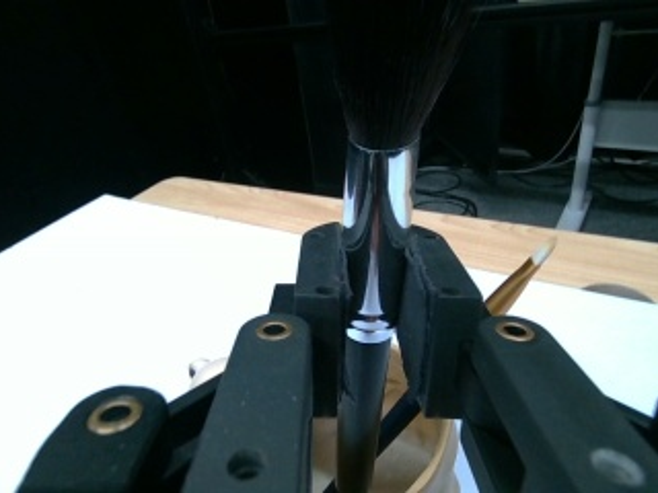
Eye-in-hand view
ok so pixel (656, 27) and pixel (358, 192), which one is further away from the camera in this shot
Pixel (656, 27).
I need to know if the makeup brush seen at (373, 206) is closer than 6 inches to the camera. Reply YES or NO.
YES.
